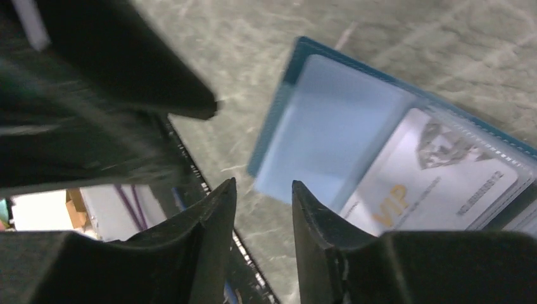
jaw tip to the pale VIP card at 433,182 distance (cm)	8.4
